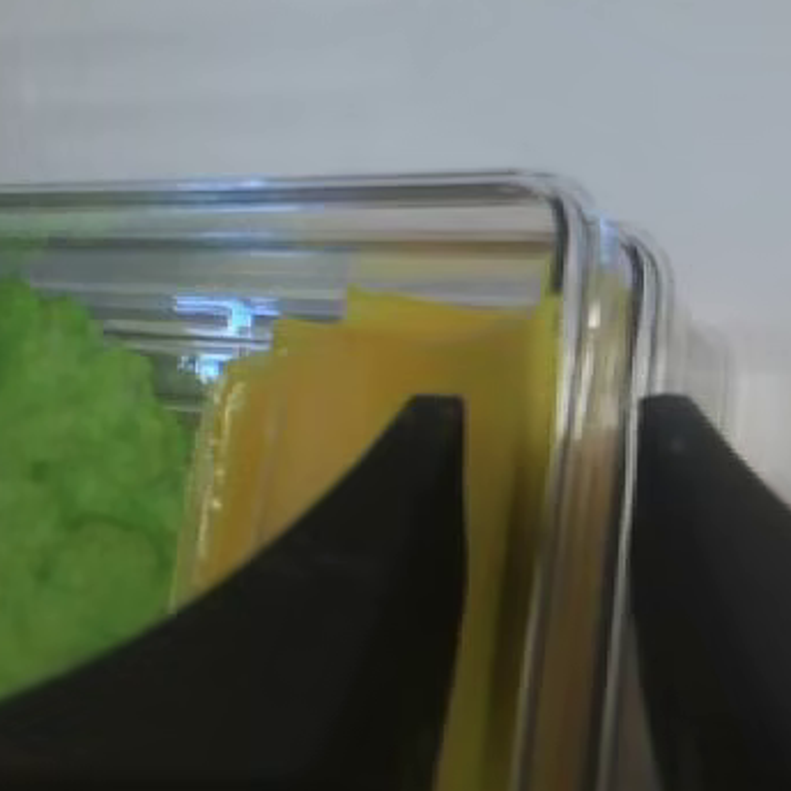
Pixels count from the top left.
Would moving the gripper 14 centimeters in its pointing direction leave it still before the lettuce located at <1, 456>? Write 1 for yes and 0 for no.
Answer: 0
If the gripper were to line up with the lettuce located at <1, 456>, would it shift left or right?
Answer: Left.
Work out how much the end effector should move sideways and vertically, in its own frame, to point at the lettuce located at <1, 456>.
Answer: 10.3 centimeters to the left and 4.7 centimeters down.
